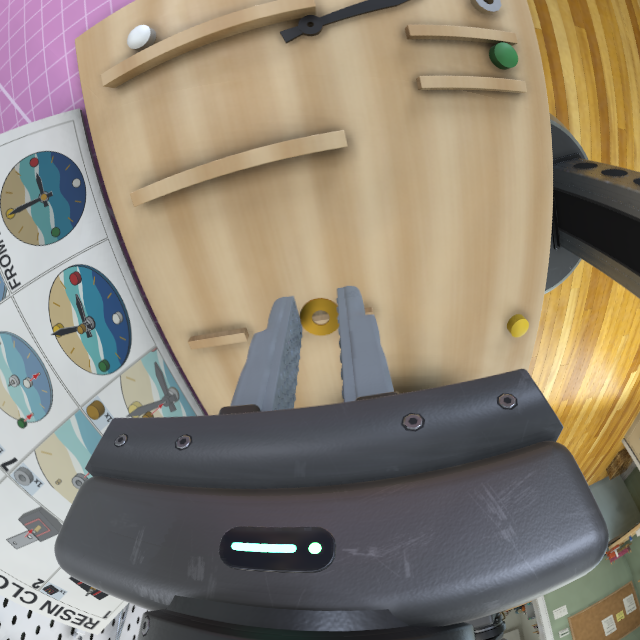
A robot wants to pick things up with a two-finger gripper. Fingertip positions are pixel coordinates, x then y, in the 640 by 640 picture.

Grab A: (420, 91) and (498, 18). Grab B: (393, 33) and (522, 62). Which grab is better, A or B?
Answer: B

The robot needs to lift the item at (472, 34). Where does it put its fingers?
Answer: [[462, 9], [471, 62]]

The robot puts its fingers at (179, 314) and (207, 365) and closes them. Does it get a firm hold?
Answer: Yes

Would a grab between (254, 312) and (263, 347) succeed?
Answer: No

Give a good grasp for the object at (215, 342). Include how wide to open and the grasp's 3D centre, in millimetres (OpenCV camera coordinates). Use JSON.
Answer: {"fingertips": [[210, 320], [224, 352]], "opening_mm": 31, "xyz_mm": [-80, 13, 236]}

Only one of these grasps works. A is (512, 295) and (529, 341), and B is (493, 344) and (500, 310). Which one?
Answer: A

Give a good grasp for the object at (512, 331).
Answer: [[499, 340], [532, 307]]

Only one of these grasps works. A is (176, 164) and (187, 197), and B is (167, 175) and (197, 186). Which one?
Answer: A

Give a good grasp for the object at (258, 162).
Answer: [[225, 140], [237, 189]]

